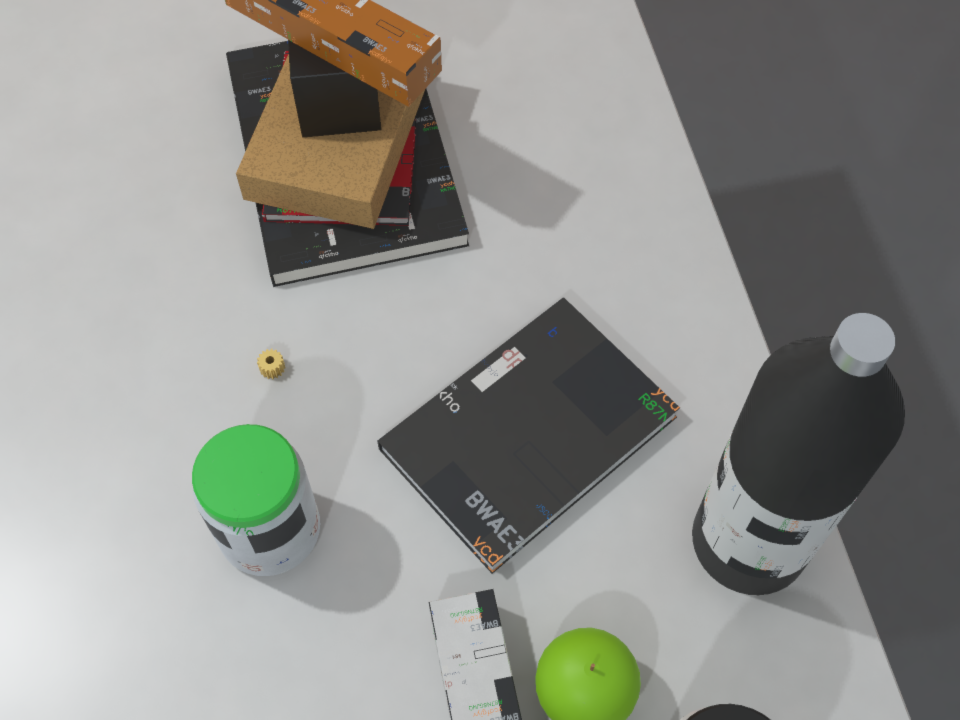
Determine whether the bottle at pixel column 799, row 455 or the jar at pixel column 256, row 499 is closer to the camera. bottle
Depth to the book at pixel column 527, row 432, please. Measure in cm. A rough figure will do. 94
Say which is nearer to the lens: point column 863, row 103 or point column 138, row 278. point column 138, row 278
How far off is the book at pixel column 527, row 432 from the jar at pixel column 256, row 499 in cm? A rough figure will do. 23
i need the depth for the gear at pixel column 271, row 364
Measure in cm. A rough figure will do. 97
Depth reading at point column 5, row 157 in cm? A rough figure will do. 109
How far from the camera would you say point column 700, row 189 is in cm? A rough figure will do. 107
